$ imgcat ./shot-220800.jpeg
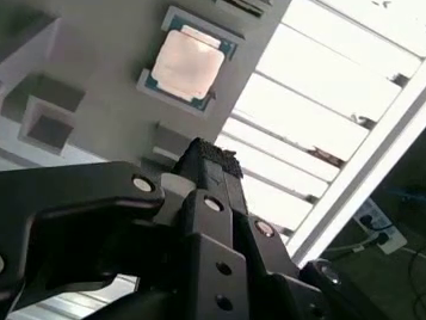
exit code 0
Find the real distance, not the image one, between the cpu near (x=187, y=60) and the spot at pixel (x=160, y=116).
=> Approximately 2.2 inches.
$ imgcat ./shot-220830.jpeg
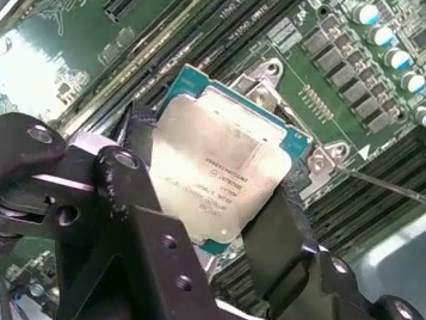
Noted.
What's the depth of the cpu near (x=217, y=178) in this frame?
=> Approximately 5.9 inches.
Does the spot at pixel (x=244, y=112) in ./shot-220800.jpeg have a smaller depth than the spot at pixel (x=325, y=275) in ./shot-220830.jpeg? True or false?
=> False.
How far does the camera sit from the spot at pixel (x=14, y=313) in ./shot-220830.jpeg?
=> Approximately 11.6 inches.
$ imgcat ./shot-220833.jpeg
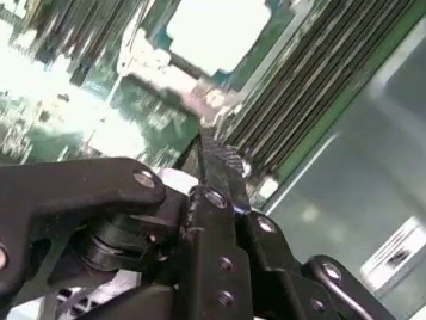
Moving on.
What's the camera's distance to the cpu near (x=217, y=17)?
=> Approximately 9.9 inches.
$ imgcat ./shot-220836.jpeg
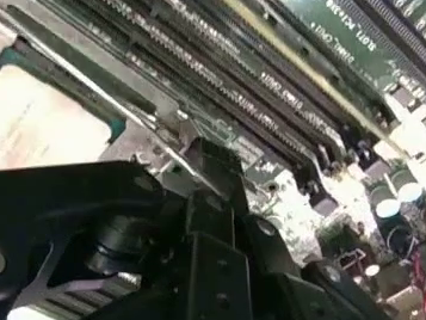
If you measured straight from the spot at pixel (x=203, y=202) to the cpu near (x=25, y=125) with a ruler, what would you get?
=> Approximately 2.6 inches.
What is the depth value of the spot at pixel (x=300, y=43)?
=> Approximately 5.7 inches.
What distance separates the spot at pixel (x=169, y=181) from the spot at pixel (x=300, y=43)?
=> Approximately 2.2 inches.
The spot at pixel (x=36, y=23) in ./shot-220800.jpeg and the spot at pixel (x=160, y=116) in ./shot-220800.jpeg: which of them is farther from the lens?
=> The spot at pixel (x=160, y=116) in ./shot-220800.jpeg.
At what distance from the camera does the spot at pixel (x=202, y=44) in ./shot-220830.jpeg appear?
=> Approximately 8.5 inches.
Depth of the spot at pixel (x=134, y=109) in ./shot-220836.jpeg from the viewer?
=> Approximately 6.0 inches.
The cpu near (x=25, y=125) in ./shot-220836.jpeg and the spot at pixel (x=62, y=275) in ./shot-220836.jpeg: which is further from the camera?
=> The cpu near (x=25, y=125) in ./shot-220836.jpeg.
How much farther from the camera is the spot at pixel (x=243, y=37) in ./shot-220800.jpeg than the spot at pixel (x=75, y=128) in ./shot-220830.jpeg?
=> 4.2 inches.
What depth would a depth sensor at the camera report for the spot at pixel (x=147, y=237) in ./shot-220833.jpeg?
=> Approximately 4.5 inches.
